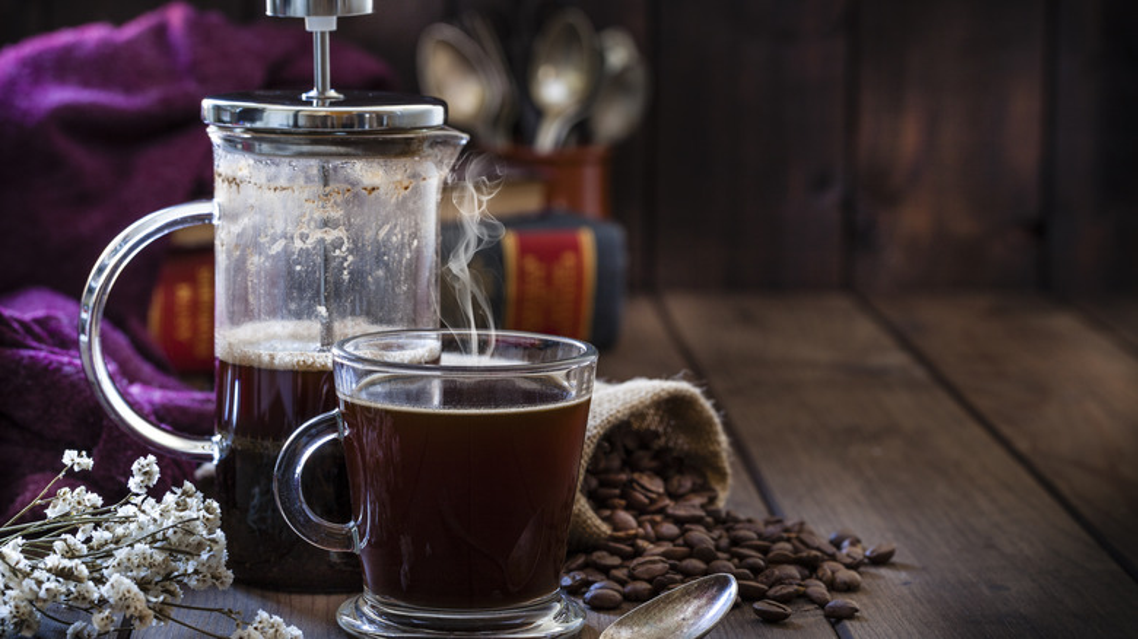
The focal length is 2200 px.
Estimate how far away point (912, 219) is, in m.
1.334
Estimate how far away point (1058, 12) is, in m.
1.306
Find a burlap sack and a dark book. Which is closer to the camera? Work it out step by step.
Burlap sack: pixel (658, 416), depth ≈ 82.3 cm
Dark book: pixel (508, 277), depth ≈ 110.8 cm
Depths: 82.3 < 110.8
Answer: burlap sack
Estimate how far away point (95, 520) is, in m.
0.677
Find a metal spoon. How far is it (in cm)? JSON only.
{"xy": [563, 75], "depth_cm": 123.6}
